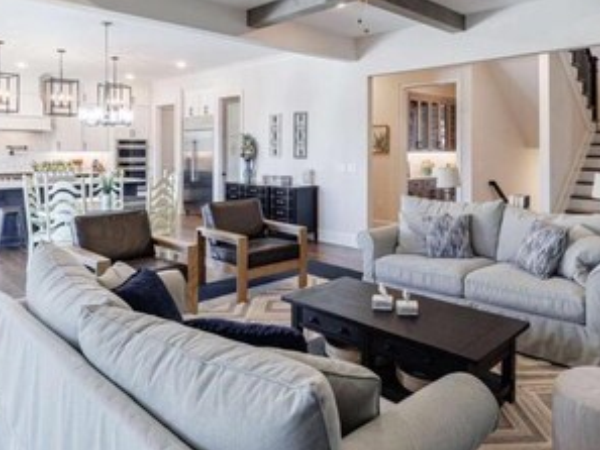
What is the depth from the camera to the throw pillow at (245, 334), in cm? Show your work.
Edge pixels: (185, 324), (306, 341)
Physical size across the view ≈ 39.1 cm
Apparent size = √((306 - 185)² + (341 - 324)²) = 122 px
Focal length ≈ 530 px
Depth = focal length × physical size / apparent size = 530 × 39.1 / 122 = 169.9 cm
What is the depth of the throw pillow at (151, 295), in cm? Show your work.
Edge pixels: (136, 270), (180, 321)
Physical size across the view ≈ 26.3 cm
Apparent size = √((180 - 136)² + (321 - 270)²) = 67 px
Depth = focal length × physical size / apparent size = 530 × 26.3 / 67 = 208.0 cm
